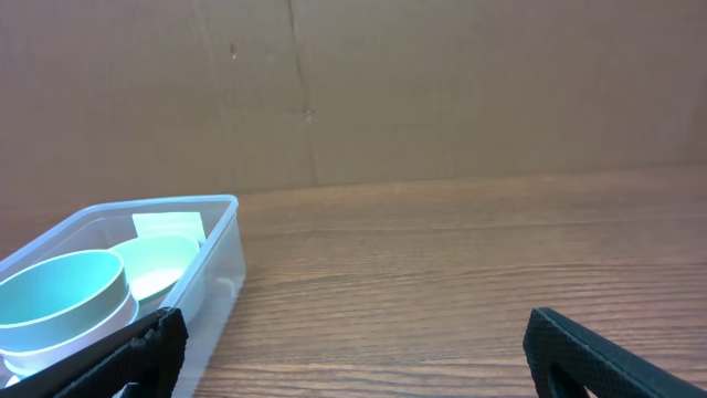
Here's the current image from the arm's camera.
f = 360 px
If the gripper moves 79 mm in the direction it points, is it still short of the teal cup located at (60, 296), or not?
(A) No
(B) Yes
=> (B) Yes
Please report the left/right offset of the teal cup located at (60, 296) from the gripper.
(A) 212 mm left
(B) 212 mm right
=> (A) 212 mm left
